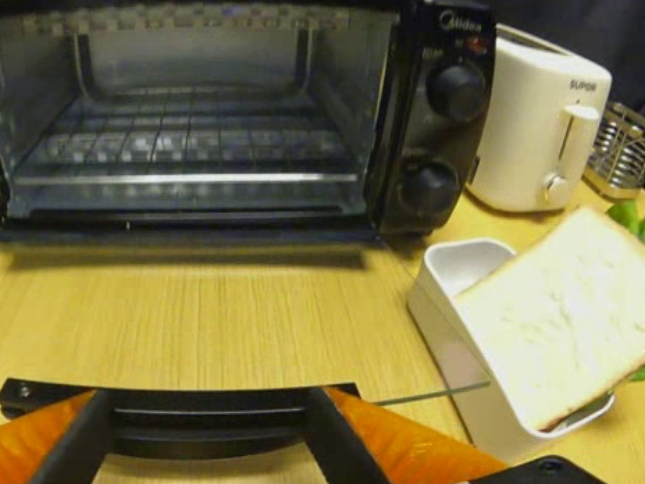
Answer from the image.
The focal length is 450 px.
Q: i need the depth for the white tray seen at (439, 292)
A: 0.225 metres or so.
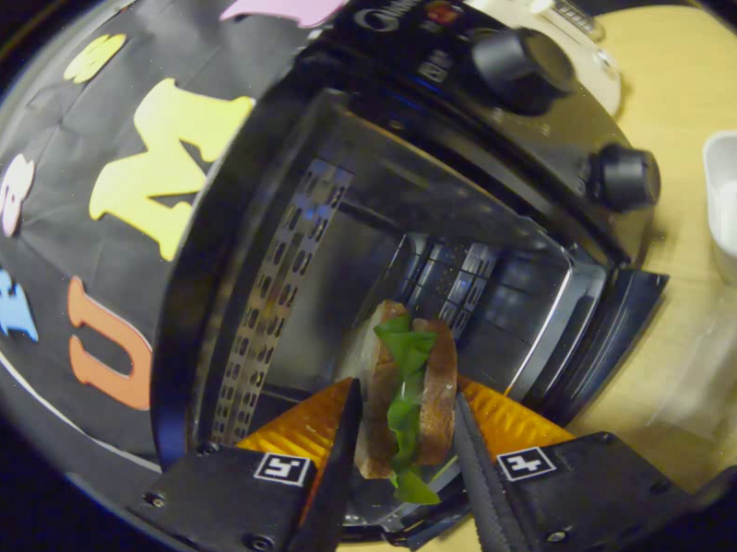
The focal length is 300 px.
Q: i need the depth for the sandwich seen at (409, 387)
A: 0.114 metres or so.
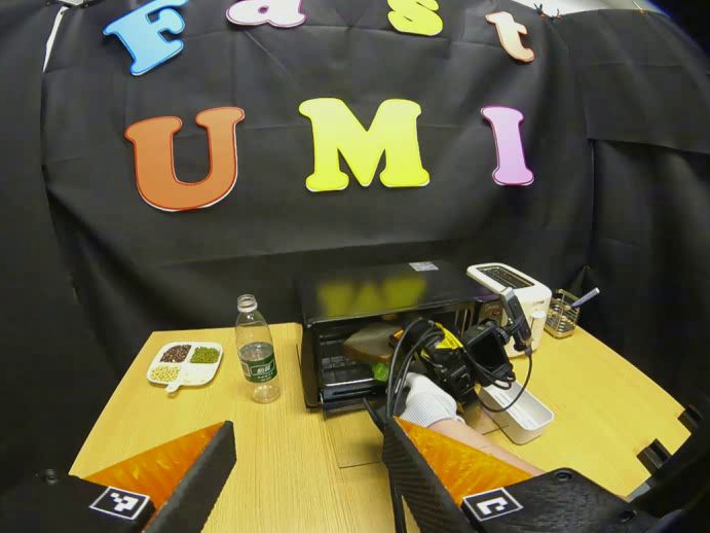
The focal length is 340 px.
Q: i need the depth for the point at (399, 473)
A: 0.112 metres or so.
